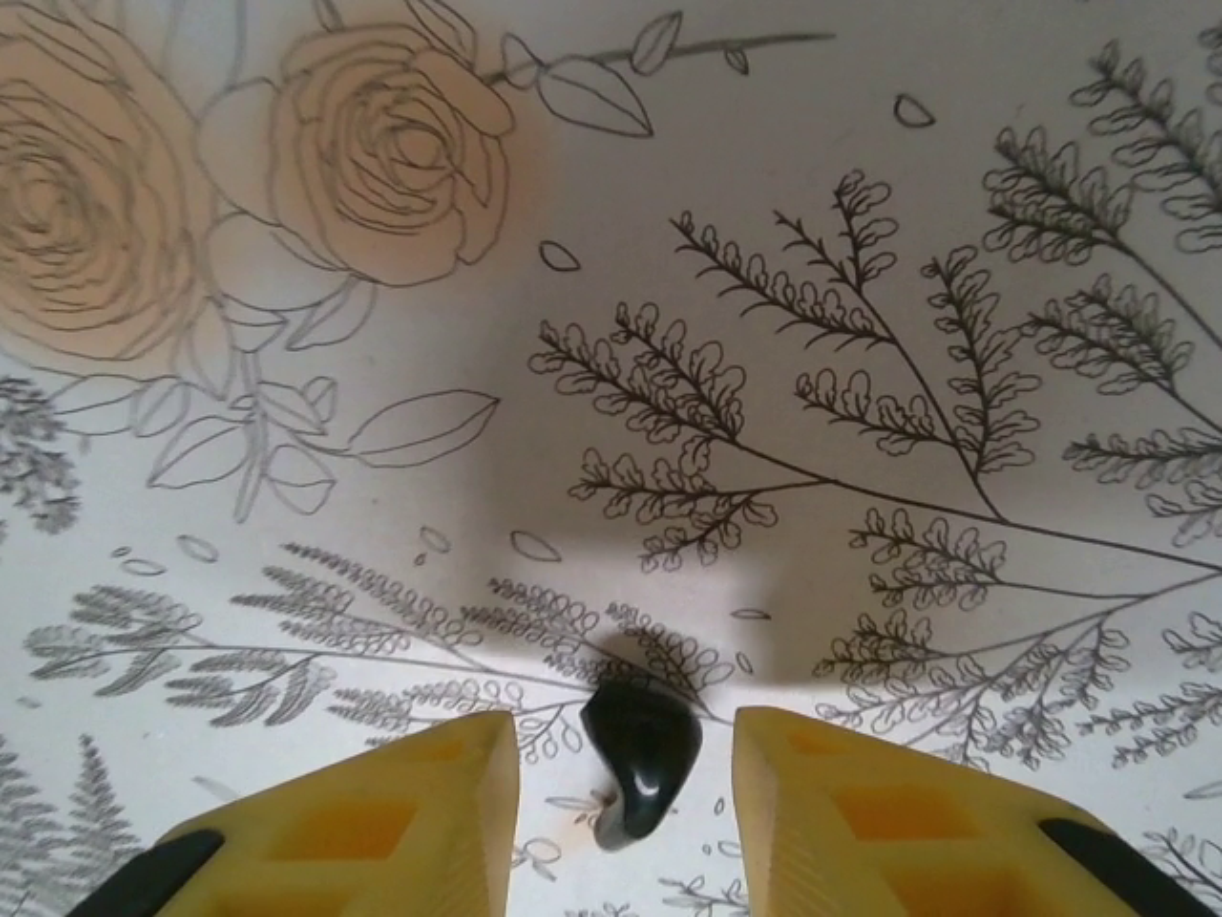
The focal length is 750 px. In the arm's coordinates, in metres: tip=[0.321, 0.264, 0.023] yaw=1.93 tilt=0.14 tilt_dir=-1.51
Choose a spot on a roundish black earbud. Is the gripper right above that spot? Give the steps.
Roundish black earbud: pixel (640, 761)
Spot straight below the gripper: (633, 695)
Error right in the picture: about 0.002 m
Error up in the picture: about -0.007 m
Picture right, in the arm's axes = (cos(yaw), sin(yaw)) = (cos(1.93), sin(1.93)) = (-0.352, 0.936)
Picture up, in the arm's axes = (-sin(yaw), cos(yaw)) = (-0.936, -0.352)
Move = error right * picture right + error up * picture up = 0.002 * (-0.352, 0.936) + (-0.007) * (-0.936, -0.352) = (0.006, 0.004) m
Target = tip + move = (0.321, 0.264) + (0.006, 0.004) = (0.327, 0.268) m
Distance to move = sqrt(0.006^2 + 0.004^2) = 0.007 m
Lined up (within 0.02 m)? 0.007 < 0.02, so yes
